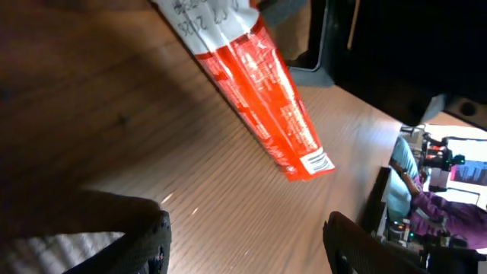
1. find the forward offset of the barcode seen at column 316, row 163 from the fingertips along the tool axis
54 mm in the pointing direction.
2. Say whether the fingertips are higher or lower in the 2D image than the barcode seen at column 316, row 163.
The fingertips are lower in the 2D image.
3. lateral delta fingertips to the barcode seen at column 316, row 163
It comes to 43 mm right.
